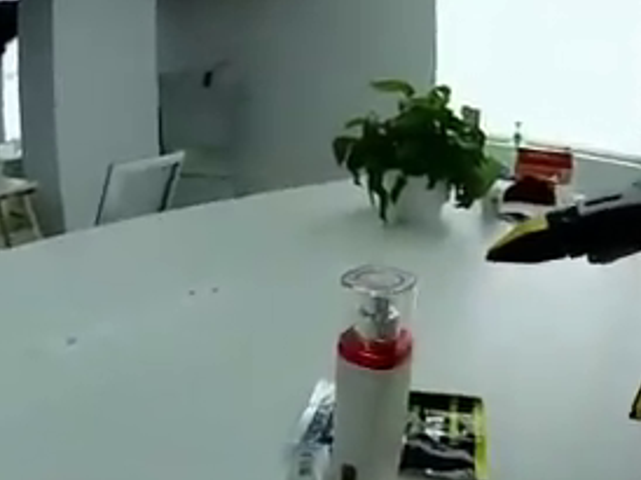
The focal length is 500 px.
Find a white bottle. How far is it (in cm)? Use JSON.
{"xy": [373, 375], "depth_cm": 27.2}
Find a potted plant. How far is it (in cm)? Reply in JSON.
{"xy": [415, 155], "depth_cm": 99.1}
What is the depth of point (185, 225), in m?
1.128
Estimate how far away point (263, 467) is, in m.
0.362
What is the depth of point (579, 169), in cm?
199.6
